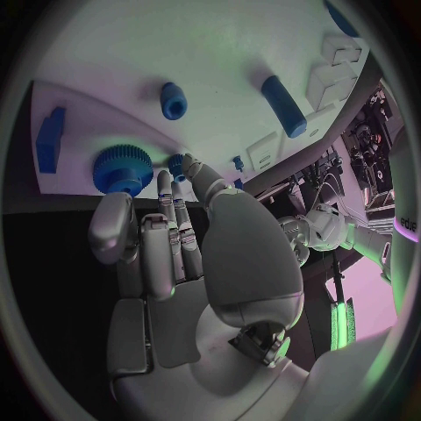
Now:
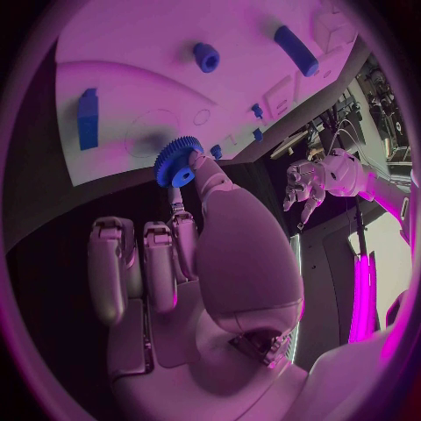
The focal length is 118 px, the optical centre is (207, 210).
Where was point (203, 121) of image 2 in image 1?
hidden
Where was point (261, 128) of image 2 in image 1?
[242, 179]
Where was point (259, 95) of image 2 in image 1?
[241, 147]
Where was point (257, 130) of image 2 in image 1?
[238, 180]
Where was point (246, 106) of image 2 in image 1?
[225, 157]
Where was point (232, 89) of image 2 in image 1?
[209, 138]
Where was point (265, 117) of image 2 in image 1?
[246, 169]
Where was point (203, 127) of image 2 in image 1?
hidden
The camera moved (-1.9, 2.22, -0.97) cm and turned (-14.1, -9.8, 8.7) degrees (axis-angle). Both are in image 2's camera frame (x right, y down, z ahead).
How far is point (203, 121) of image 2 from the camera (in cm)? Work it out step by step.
Same point in image 1: hidden, so can't triangulate
Depth by eye ~ 13.6 cm
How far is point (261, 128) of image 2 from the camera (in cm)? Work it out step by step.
Same point in image 1: (242, 179)
Lens distortion: too large to triangulate
Depth by eye ~ 25.5 cm
